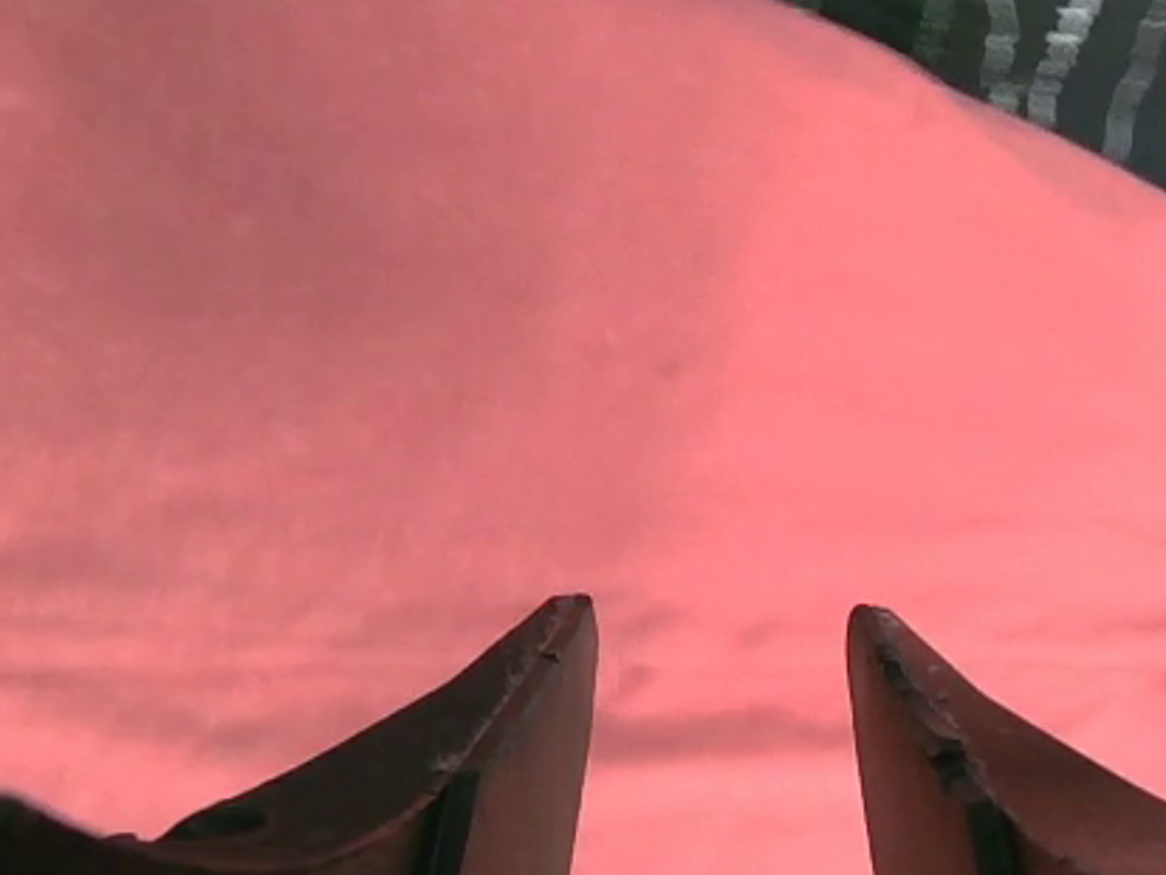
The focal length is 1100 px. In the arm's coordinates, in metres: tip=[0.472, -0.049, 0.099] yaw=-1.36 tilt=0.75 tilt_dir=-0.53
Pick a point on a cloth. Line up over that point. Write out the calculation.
Cloth: at (354, 261)
Spot straight below the gripper: (510, 466)
Error right in the image: about -0.026 m
Error up in the image: about 0.041 m
Image right, in the arm's axes = (cos(yaw), sin(yaw)) = (cos(-1.36), sin(-1.36)) = (0.209, -0.978)
Image up, in the arm's axes = (-sin(yaw), cos(yaw)) = (0.978, 0.209)
Move = error right * image right + error up * image up = -0.026 * (0.209, -0.978) + 0.041 * (0.978, 0.209) = (0.035, 0.034) m
New position = tip + move = (0.472, -0.049) + (0.035, 0.034) = (0.507, -0.015) m
Length of the move = sqrt(0.035^2 + 0.034^2) = 0.049 m
Lined up to begin with (within 0.02 m)? 0.049 >= 0.02, so no
